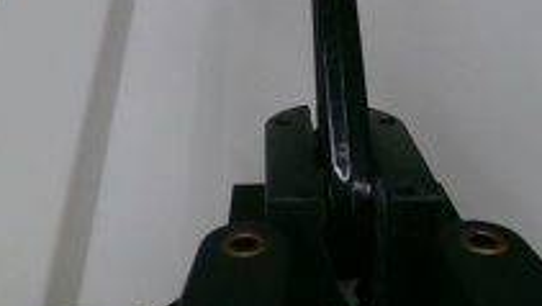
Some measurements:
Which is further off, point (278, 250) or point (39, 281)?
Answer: Point (39, 281).
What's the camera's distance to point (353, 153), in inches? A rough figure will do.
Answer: 3 inches.
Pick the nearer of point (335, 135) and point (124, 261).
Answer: Point (335, 135).
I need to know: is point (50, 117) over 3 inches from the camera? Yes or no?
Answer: Yes.
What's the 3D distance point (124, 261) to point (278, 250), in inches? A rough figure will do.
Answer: 3 inches.
